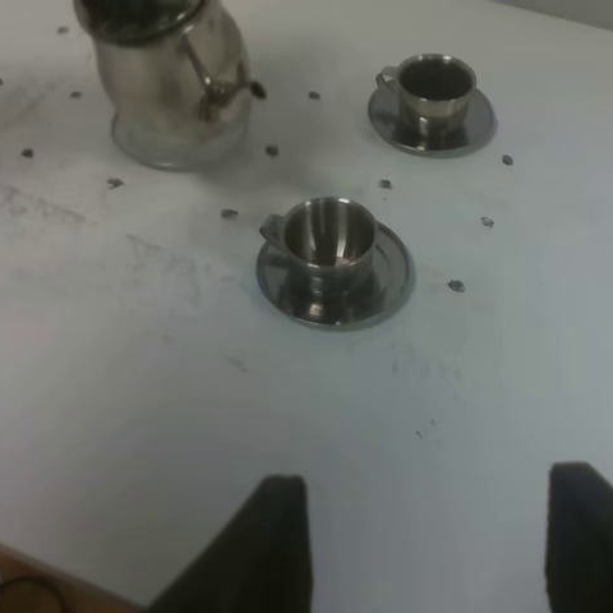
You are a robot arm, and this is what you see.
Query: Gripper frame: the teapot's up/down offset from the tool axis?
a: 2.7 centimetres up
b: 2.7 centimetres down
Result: a
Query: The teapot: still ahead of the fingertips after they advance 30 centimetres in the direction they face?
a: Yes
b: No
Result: a
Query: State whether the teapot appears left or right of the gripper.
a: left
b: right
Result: a
